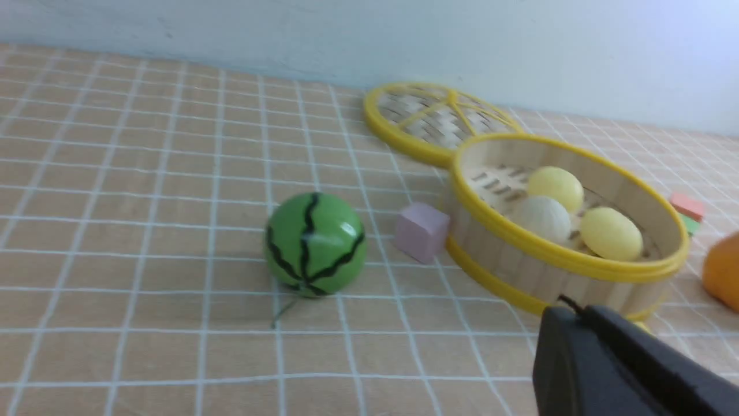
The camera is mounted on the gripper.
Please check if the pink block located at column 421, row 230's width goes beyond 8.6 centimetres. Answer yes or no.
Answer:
No
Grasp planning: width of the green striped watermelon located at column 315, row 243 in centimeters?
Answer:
Around 7.1 centimetres
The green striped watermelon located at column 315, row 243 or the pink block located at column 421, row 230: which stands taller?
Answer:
The green striped watermelon
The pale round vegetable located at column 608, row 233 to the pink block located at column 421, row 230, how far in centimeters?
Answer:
Around 17.0 centimetres
